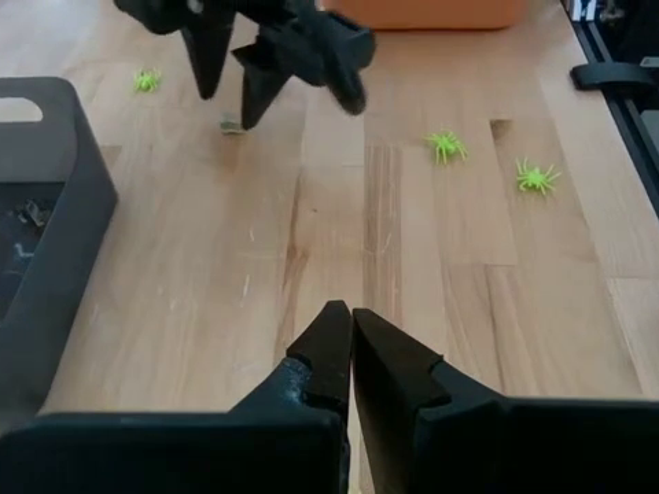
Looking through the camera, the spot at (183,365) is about 0.238 m away.
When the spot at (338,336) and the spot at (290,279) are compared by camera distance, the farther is the spot at (290,279).
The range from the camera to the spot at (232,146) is 0.336 m.
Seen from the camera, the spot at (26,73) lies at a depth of 0.397 m.
